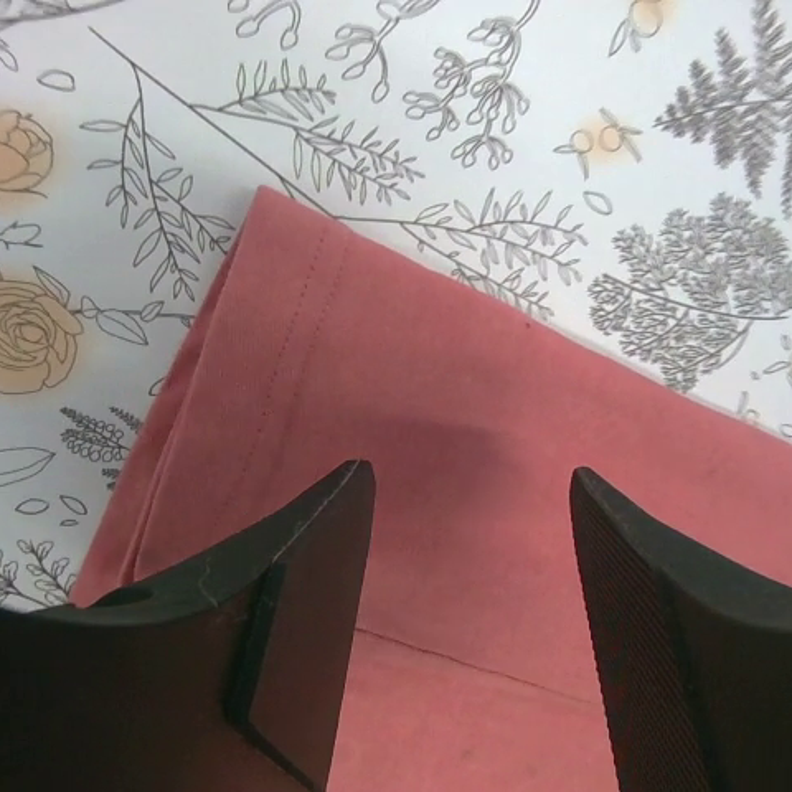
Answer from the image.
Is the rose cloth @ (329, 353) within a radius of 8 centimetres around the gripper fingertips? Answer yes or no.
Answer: Yes.
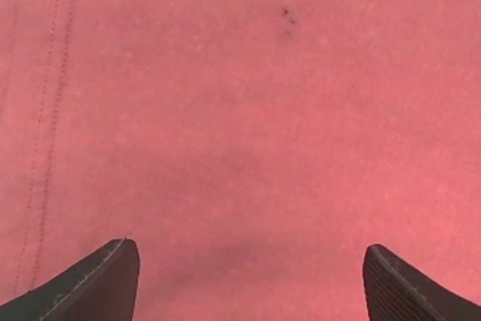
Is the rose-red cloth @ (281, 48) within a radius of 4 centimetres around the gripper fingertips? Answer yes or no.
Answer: No.
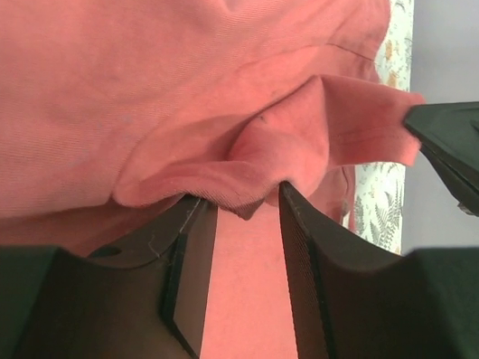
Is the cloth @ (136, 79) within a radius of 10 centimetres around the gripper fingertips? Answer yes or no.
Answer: Yes.
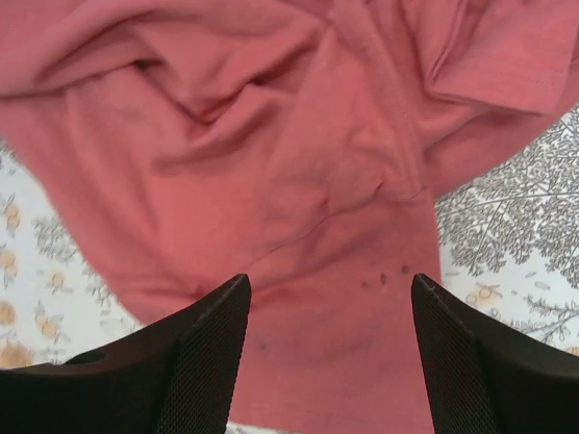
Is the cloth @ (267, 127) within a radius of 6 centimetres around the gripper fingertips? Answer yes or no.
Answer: No.
